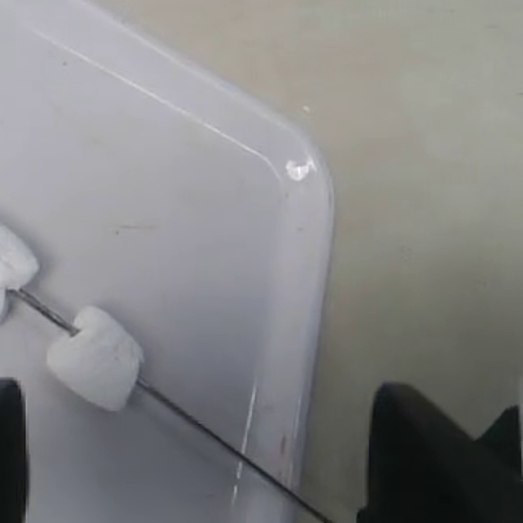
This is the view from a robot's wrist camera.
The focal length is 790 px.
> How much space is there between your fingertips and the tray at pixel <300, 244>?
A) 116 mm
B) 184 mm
B
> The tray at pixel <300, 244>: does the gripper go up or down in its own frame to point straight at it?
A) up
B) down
B
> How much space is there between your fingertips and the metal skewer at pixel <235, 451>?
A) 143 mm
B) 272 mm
A
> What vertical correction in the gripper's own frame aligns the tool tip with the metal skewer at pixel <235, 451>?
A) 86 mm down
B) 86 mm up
A
